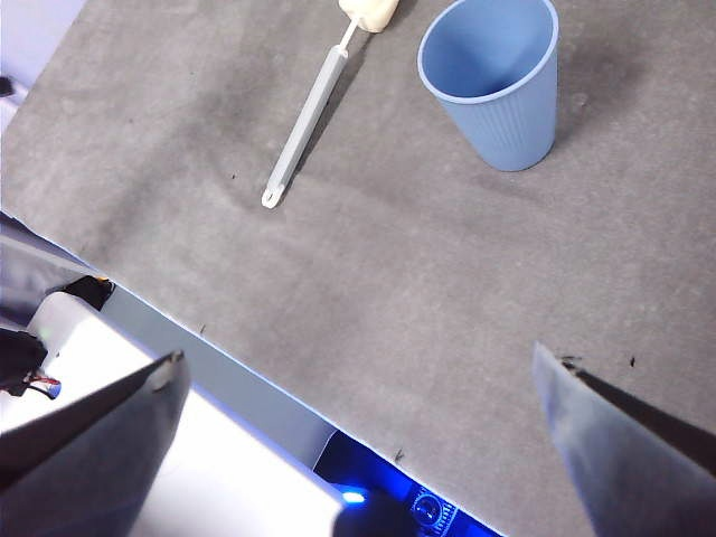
The grey handle doesn't move. Which way, right or left, does the sky-blue ribbed cup need to travel in the image to reach it?
Answer:
Left
Would a 30cm advance of the gripper push its fingertips past the spot where they're even with the grey handle? Return a boolean.
Answer:
False
